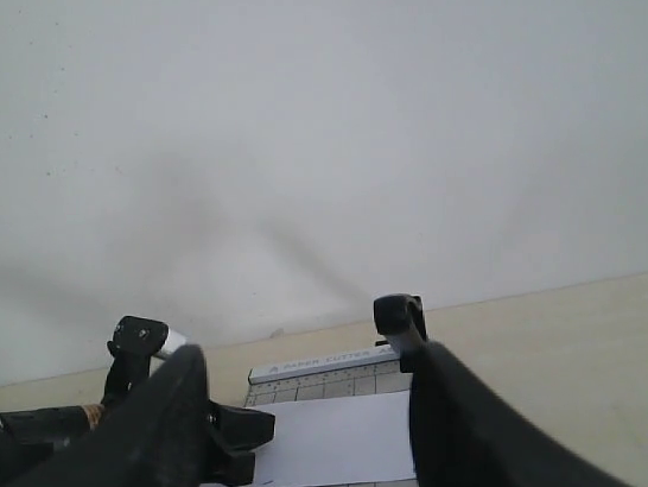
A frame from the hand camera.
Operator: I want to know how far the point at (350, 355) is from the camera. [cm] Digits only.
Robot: 60.6
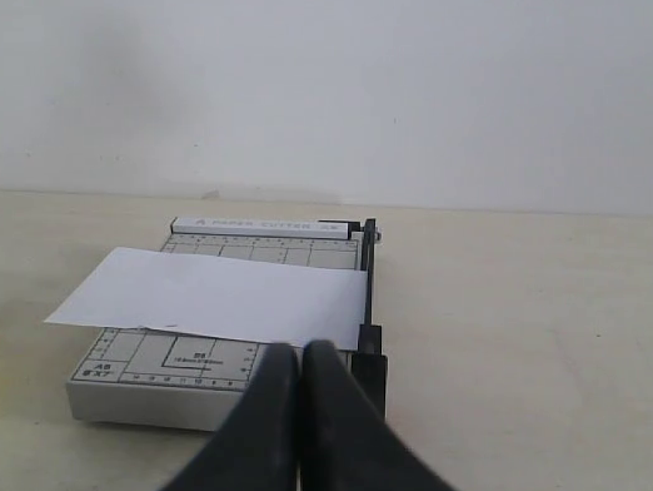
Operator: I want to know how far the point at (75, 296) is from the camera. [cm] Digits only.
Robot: 47.6
